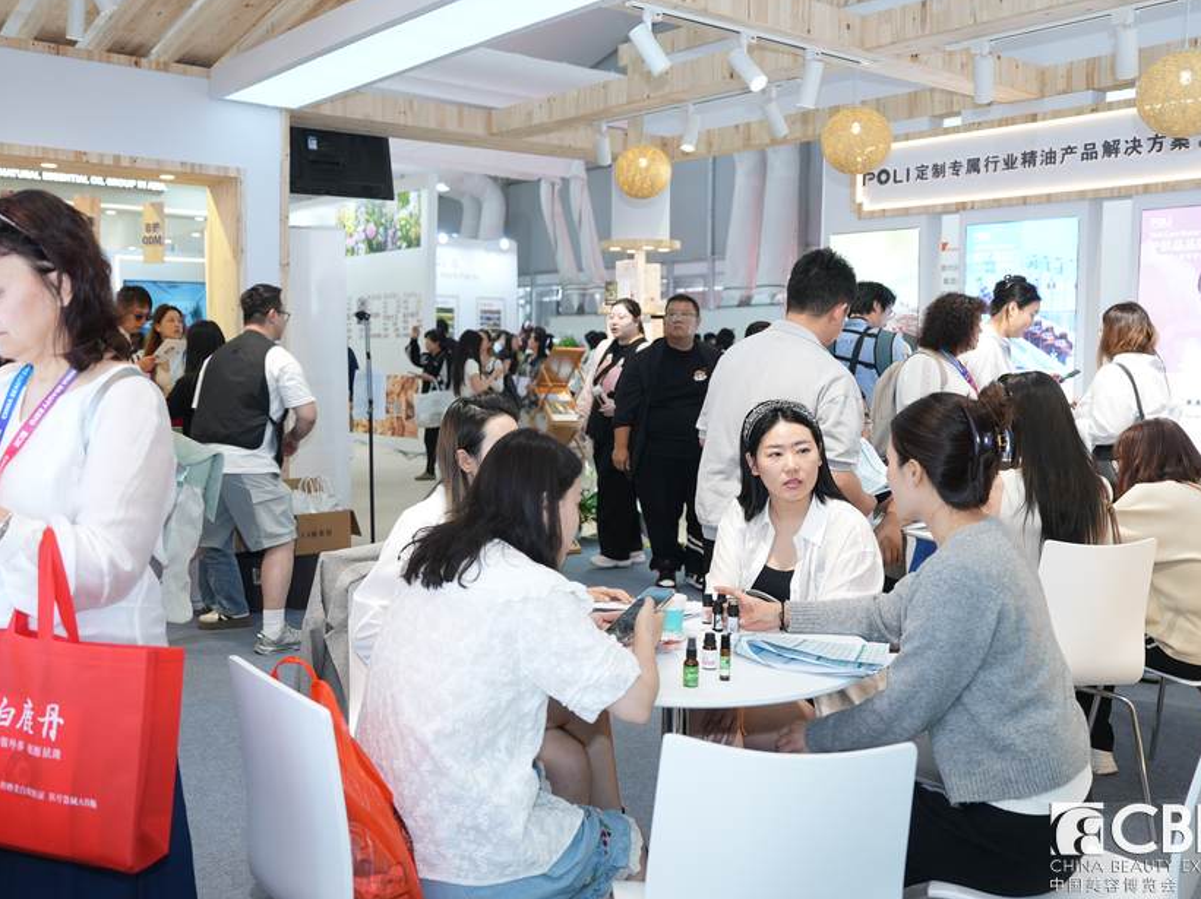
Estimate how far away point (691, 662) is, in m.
2.115
